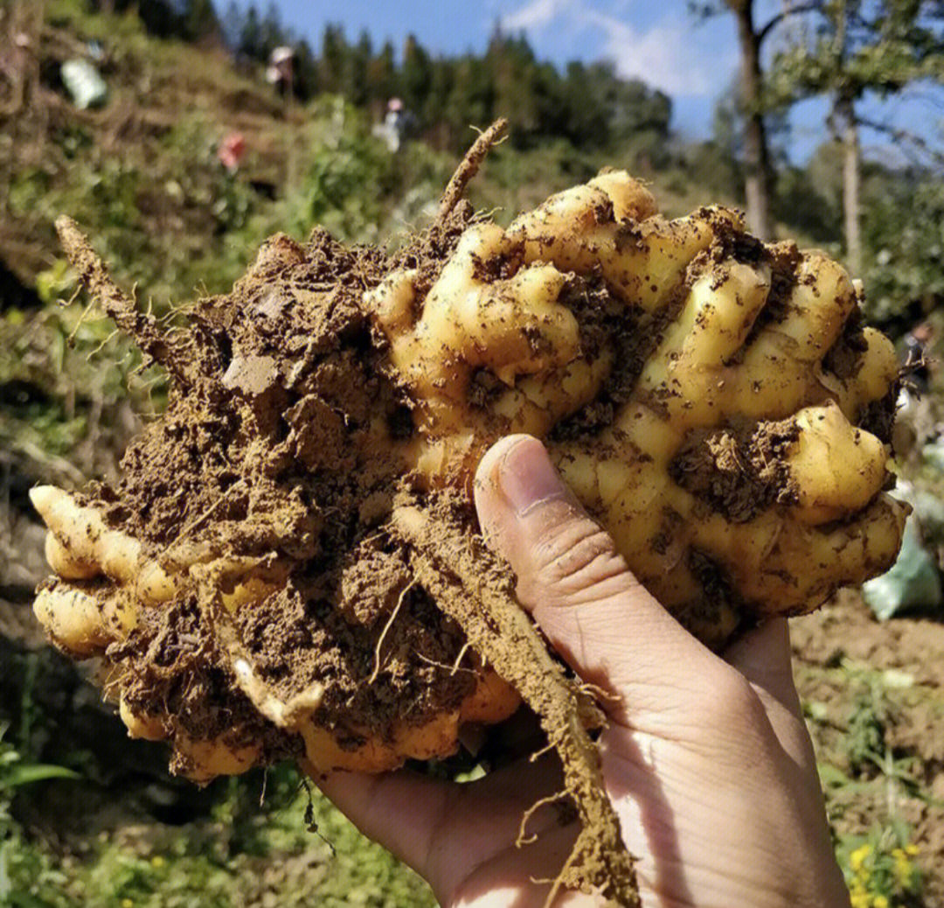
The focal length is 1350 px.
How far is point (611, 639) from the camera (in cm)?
31.9
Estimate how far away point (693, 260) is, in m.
0.347
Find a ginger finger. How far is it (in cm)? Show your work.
Pixel: (97, 546)
Opposite edges: (30, 495), (171, 597)
Span in the image = √((171 - 30)² + (597 - 495)²) = 174 px
Actual span ≈ 4.6 cm
Depth = focal length · actual span / span in the image = 1350 · 4.6 / 174 = 35.7 cm
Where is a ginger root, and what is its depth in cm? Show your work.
Pixel: (390, 438)
Opposite edges: (39, 611), (892, 352)
Span in the image = √((892 - 39)² + (611 - 352)²) = 891 px
Actual span ≈ 22.2 cm
Depth = focal length · actual span / span in the image = 1350 · 22.2 / 891 = 33.6 cm
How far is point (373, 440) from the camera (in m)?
0.337
